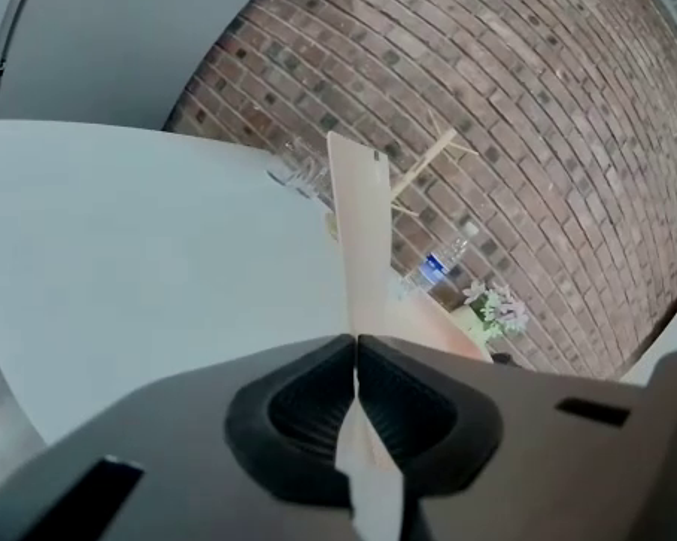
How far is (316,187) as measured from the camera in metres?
0.573

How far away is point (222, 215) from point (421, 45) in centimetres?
61.3

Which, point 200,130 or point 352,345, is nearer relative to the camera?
point 352,345

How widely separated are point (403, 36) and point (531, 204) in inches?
22.70

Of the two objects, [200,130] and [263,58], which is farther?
[200,130]

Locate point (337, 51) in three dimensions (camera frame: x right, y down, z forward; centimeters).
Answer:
(-1.2, -55.8, 41.3)

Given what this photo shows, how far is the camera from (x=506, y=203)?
1.622 feet

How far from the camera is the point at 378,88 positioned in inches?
17.36

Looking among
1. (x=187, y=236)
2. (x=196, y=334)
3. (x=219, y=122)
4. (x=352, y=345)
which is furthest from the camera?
(x=219, y=122)

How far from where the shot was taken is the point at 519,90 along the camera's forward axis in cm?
36.0

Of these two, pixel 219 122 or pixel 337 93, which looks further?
pixel 219 122

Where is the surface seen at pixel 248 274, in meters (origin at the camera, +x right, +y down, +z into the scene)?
(-0.098, 0.007, 0.241)

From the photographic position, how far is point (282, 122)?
520 millimetres

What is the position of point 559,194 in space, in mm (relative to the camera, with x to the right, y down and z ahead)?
(629, -188, 446)

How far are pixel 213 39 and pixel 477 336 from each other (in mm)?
1090

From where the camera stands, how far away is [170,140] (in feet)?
0.898

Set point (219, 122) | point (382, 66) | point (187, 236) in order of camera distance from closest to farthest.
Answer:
point (187, 236)
point (382, 66)
point (219, 122)

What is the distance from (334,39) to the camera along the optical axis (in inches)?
15.71

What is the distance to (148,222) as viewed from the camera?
0.580 ft

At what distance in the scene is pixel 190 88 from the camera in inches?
20.17

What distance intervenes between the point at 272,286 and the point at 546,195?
0.717 meters

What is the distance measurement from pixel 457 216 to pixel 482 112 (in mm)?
285

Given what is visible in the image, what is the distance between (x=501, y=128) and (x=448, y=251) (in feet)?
1.179
